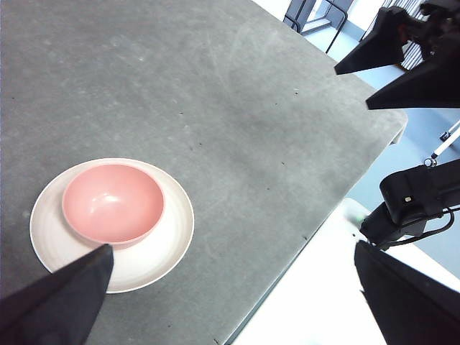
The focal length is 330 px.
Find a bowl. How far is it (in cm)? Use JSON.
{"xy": [112, 201], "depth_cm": 46.9}
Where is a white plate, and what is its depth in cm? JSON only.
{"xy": [142, 262], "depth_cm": 42.8}
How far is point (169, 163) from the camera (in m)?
0.55
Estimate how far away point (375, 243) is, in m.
0.56
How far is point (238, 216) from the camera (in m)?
0.53
